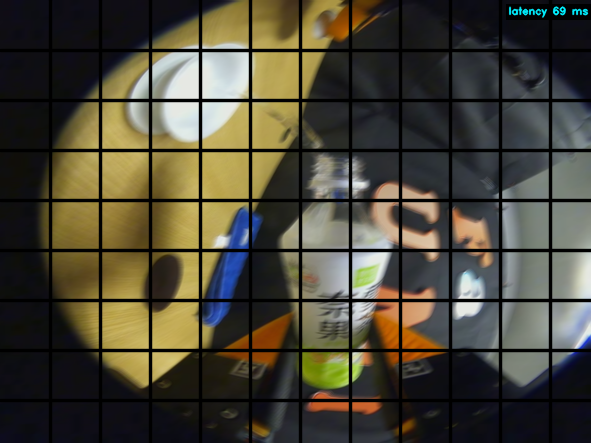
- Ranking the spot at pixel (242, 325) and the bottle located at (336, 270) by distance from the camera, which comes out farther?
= spot at pixel (242, 325)
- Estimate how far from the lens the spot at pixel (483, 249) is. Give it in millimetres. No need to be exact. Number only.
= 627
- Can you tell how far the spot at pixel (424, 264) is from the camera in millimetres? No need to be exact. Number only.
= 530
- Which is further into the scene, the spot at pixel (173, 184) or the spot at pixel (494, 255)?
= spot at pixel (494, 255)
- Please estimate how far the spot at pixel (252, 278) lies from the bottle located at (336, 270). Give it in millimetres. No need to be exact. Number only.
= 463
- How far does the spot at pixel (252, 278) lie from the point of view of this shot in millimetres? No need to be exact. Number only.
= 493
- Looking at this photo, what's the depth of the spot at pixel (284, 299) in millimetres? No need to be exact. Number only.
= 474
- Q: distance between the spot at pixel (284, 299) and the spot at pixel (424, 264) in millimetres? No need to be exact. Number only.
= 455
